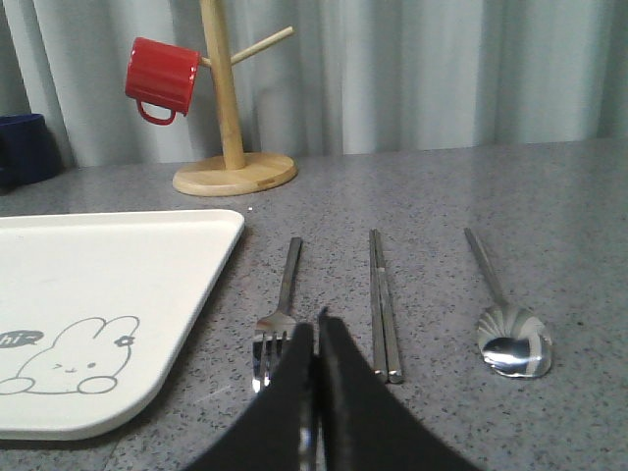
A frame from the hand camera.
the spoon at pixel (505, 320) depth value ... 10.7 inches
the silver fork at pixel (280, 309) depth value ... 12.1 inches
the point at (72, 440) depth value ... 8.4 inches
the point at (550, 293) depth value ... 12.2 inches
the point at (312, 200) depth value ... 19.6 inches
